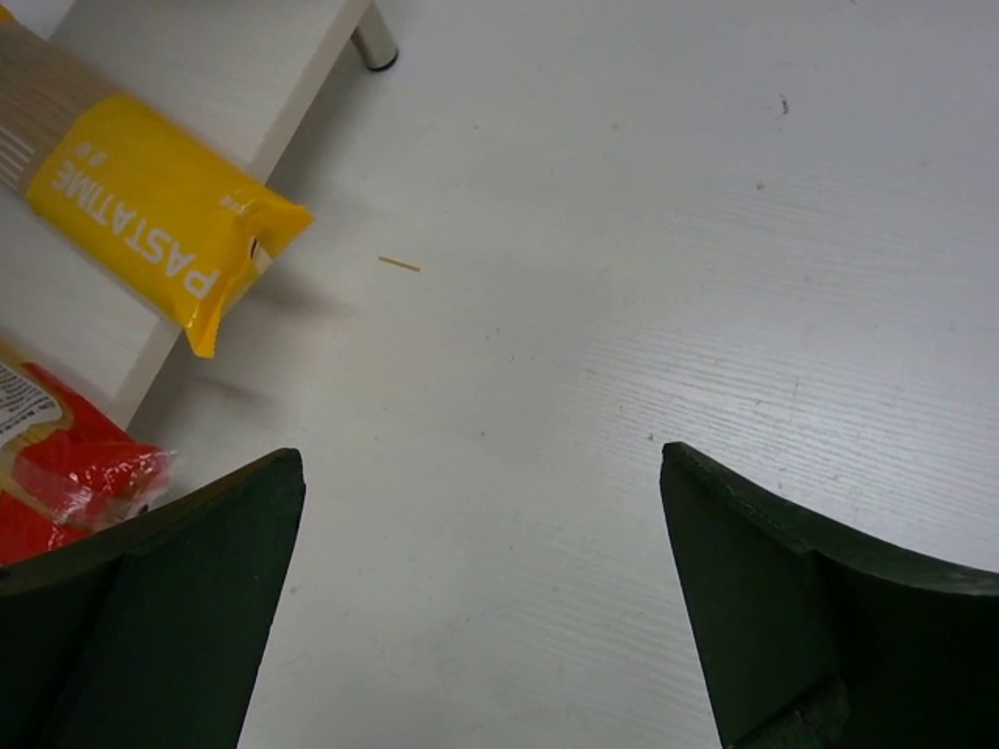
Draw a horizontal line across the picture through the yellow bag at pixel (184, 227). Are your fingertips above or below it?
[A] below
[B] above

A

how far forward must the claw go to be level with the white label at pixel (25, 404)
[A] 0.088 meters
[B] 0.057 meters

A

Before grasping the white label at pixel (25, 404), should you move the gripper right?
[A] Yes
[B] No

B

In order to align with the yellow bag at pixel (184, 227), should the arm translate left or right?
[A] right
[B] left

B

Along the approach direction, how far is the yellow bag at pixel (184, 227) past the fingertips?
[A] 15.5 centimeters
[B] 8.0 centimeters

A

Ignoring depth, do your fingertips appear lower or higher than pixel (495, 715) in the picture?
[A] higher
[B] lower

A

